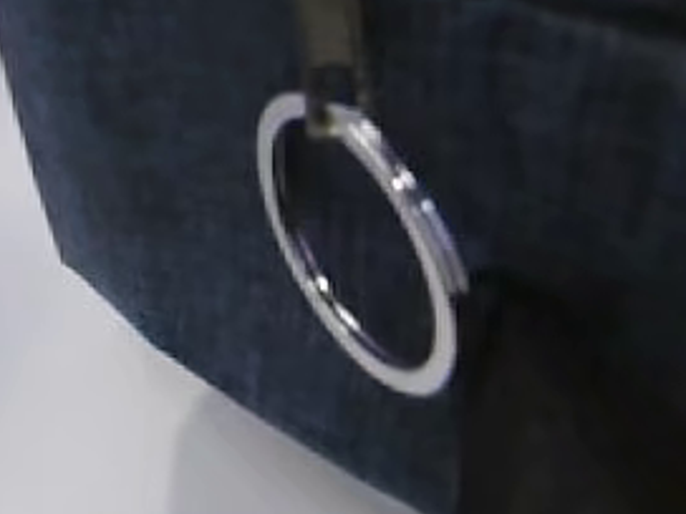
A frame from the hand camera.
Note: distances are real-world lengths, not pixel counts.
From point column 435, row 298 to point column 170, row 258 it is 49 mm.
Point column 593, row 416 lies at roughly 96 mm from the camera.
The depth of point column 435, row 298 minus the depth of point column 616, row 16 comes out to 26 mm.
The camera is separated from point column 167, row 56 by 128 mm.
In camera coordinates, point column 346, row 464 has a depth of 176 mm.
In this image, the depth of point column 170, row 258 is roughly 161 mm.
